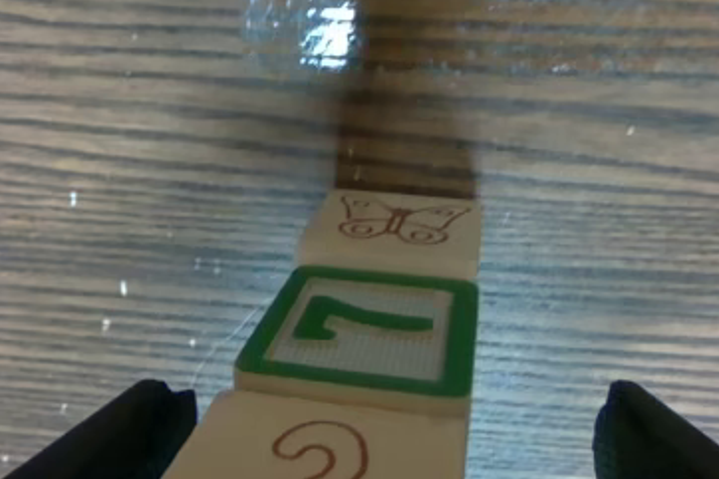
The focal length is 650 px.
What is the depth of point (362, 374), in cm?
8.2
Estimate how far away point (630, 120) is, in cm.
12.6
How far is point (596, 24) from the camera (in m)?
0.12
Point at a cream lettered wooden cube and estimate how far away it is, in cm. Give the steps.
Position in the image: (310, 474)
Opposite edges: (169, 469), (463, 469)
Size in pixels = 463 - 169 = 294 px
Physical size ≈ 3.2 cm
Distance = focal length * physical size / size in pixels = 650 * 3.2 / 294 = 7.1 cm
